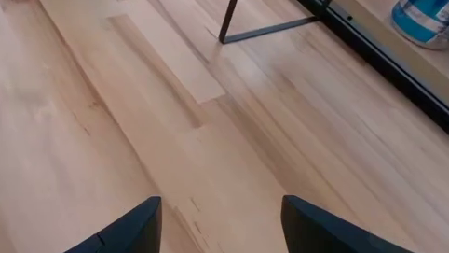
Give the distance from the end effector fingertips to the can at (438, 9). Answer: Around 8.6 inches.
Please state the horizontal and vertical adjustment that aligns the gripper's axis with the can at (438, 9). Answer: 6.1 inches right, 3.0 inches up.
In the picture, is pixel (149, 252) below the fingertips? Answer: Yes.
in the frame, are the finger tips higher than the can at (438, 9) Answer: No.
